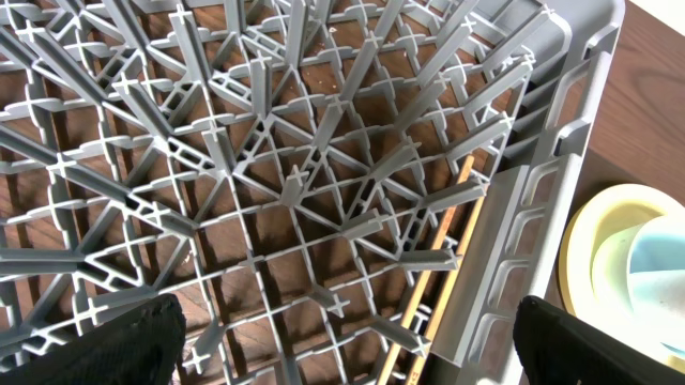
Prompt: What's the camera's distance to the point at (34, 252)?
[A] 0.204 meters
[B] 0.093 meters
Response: A

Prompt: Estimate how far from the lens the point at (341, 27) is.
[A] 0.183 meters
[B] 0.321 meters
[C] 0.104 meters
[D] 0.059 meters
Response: B

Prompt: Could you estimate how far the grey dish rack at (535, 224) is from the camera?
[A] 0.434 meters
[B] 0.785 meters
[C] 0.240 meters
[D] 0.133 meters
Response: C

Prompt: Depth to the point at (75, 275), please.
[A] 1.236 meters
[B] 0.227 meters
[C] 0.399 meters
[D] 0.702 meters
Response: B

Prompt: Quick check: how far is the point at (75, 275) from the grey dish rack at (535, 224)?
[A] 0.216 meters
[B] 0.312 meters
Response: B

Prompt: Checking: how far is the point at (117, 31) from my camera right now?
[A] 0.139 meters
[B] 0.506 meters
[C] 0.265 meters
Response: C

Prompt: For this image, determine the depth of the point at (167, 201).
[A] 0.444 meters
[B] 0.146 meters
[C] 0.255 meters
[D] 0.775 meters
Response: C

